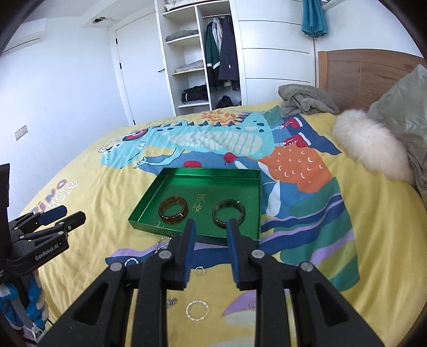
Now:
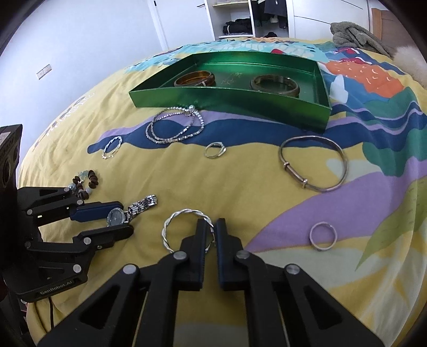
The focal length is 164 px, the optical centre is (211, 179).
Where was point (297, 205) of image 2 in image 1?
[242, 293]
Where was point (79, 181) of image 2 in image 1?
hidden
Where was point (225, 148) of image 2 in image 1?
[204, 270]
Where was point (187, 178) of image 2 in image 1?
[190, 288]
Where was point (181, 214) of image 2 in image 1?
[193, 305]
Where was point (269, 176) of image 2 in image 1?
[229, 282]
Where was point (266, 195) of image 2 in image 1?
[228, 291]
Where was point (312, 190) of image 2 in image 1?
hidden
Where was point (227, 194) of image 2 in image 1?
[211, 294]
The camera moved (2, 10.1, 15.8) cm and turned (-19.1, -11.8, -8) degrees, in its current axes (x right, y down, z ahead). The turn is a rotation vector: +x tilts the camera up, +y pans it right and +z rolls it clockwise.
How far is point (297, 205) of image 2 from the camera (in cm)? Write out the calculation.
In image 1: (242, 293)
Lens distortion: too large to triangulate
Depth ≈ 10.6 cm
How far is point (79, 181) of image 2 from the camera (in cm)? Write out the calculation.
In image 1: hidden, so can't triangulate
Depth ≈ 17.2 cm
